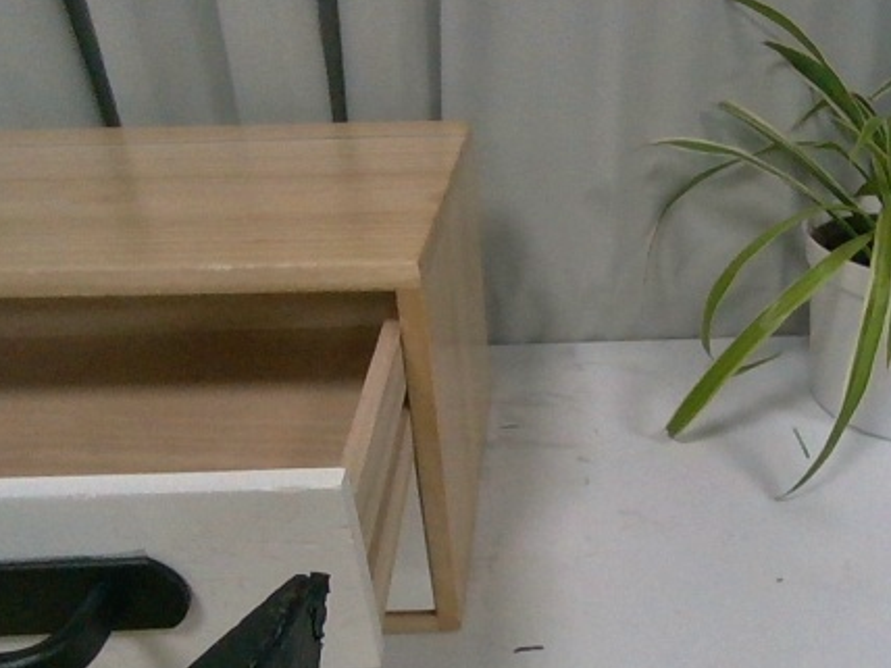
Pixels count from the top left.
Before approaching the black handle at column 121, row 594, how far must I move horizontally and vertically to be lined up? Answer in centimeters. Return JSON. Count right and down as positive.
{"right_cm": -14.0, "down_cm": 10.6}
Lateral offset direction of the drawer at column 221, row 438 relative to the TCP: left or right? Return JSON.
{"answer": "left"}
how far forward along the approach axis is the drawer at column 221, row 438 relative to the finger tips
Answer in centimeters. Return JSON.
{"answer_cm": 23.5}
